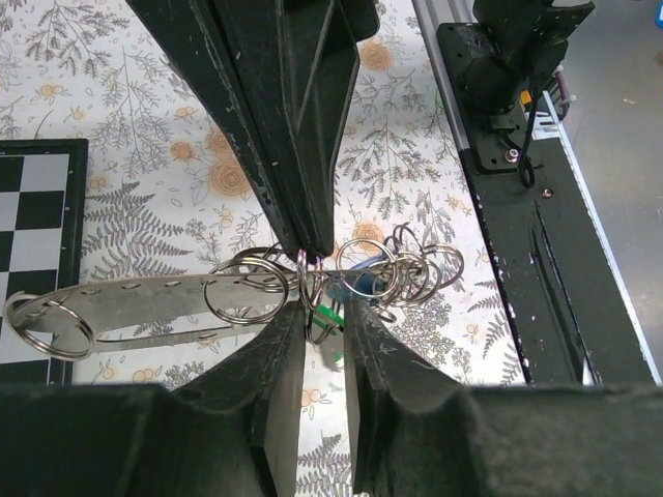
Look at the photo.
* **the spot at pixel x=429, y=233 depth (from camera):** 43.2 centimeters
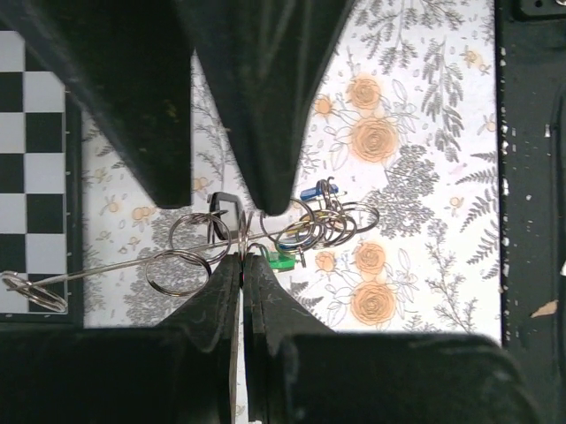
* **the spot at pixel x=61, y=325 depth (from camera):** 32.0 centimeters
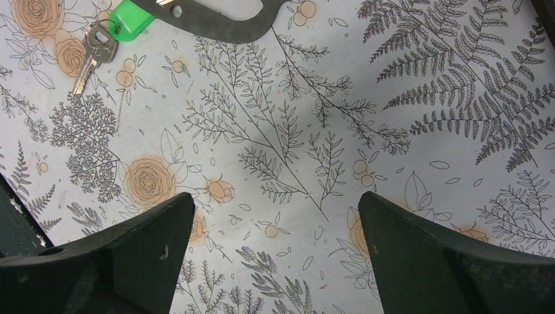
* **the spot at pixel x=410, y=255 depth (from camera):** 9.2 centimeters
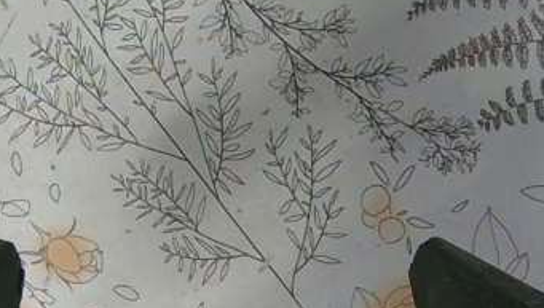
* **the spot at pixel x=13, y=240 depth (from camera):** 22.0 centimeters
